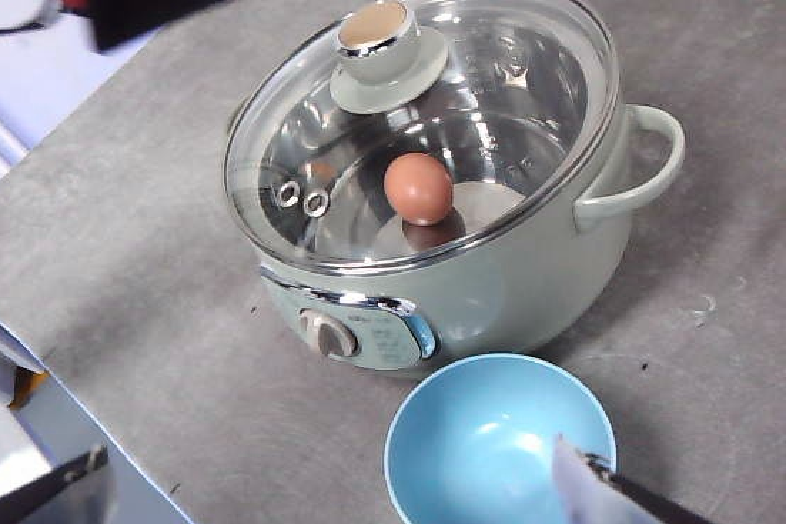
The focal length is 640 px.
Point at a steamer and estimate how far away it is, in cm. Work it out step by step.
Location: (501, 286)
Edges: (276, 306), (615, 48)
Apparent size = sqrt((615 - 276)**2 + (306 - 48)**2) = 426 px
Real size ~ 23.8 cm
Depth = focal length * real size / apparent size = 640 * 23.8 / 426 = 35.8 cm
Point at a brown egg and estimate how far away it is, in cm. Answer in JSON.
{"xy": [418, 187], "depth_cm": 42.2}
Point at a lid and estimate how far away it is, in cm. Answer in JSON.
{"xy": [501, 116], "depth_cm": 44.9}
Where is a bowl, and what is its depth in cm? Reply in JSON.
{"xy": [444, 493], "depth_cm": 37.9}
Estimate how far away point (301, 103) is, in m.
0.444
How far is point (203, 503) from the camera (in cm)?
45.0
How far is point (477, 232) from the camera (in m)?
0.317
